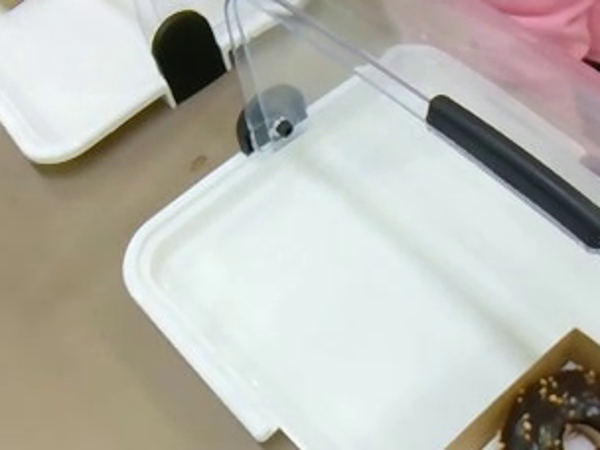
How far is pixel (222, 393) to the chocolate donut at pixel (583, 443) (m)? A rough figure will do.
about 0.21 m

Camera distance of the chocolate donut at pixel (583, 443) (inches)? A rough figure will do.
about 14 in

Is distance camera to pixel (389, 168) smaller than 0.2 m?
no

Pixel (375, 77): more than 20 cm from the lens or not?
yes

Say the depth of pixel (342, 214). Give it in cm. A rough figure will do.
about 51 cm

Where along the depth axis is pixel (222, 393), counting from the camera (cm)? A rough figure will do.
about 42 cm

